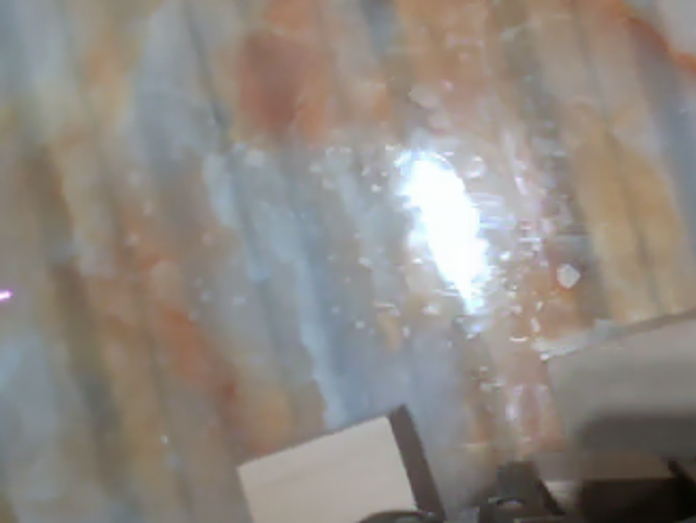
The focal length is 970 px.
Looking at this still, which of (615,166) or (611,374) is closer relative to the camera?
(611,374)

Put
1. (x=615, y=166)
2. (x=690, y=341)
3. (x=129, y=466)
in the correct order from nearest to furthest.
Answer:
(x=690, y=341), (x=615, y=166), (x=129, y=466)

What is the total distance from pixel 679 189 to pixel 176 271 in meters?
0.18

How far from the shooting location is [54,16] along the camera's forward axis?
374 millimetres

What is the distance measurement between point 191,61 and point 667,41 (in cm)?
17.3

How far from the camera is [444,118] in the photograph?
0.35 m

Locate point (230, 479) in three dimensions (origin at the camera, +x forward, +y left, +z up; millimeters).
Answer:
(354, 42, -78)

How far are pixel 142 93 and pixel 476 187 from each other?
0.13 meters

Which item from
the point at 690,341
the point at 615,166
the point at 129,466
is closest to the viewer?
the point at 690,341

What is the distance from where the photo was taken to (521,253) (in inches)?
13.42

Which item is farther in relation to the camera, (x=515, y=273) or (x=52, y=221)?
(x=52, y=221)

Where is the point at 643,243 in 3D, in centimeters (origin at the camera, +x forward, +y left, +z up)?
(33.4, -10.4, 0.6)

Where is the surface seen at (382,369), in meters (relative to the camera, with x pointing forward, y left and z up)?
(0.347, -0.012, -0.039)

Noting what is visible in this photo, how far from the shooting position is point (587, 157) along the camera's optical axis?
33.9cm

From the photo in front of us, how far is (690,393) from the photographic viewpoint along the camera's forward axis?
27.0cm

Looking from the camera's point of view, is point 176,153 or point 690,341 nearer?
point 690,341

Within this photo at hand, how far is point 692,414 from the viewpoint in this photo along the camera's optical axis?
27.0 cm

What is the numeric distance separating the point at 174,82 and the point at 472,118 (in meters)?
0.11

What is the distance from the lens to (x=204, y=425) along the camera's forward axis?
35.7cm

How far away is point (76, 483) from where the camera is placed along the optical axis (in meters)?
0.36

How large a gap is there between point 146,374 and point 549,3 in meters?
0.20

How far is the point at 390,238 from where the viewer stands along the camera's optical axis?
349 millimetres

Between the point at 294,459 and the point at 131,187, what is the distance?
0.13m
